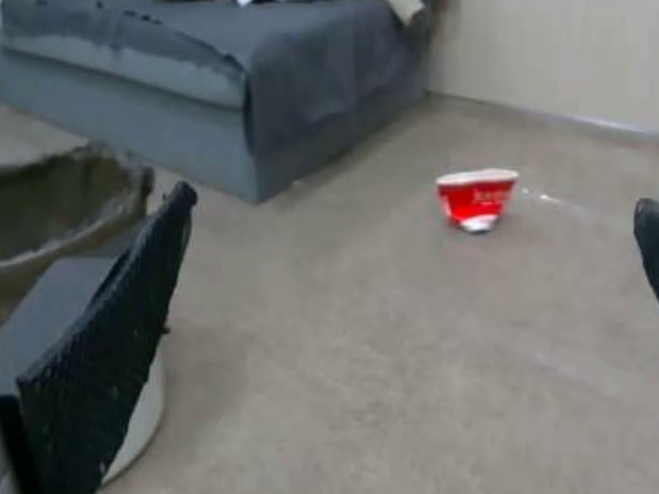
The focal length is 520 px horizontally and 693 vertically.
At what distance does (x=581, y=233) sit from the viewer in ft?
3.171

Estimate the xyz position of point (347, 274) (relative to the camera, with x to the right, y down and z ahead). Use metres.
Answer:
(0.035, 0.037, 0.945)

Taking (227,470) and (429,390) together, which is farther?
(429,390)

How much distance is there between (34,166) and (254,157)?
47.4 centimetres

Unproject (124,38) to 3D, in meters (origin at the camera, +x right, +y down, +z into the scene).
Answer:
(-0.483, -0.370, 1.272)

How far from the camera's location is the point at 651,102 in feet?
4.169

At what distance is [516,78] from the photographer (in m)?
1.470

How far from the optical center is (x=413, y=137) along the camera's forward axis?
1.400 m

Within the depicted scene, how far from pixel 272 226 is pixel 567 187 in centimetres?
64.9

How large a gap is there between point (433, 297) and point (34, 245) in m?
0.589

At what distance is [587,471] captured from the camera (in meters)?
0.583

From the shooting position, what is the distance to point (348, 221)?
3.559ft

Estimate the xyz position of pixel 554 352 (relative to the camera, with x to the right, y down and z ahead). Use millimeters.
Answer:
(327, 116, 736)

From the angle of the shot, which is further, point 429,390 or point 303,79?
point 303,79

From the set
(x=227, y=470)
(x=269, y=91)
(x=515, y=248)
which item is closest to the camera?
(x=227, y=470)

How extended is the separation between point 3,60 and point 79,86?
1.601 feet

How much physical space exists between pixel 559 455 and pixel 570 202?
57.7 cm

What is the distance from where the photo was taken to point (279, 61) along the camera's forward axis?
1062 mm

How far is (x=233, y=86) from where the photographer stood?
3.457 feet

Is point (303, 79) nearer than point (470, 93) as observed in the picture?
Yes

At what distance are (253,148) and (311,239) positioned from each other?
17.8 cm

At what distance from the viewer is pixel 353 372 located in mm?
756

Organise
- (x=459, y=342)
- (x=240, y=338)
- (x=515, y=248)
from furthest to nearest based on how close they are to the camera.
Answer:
(x=515, y=248) → (x=240, y=338) → (x=459, y=342)
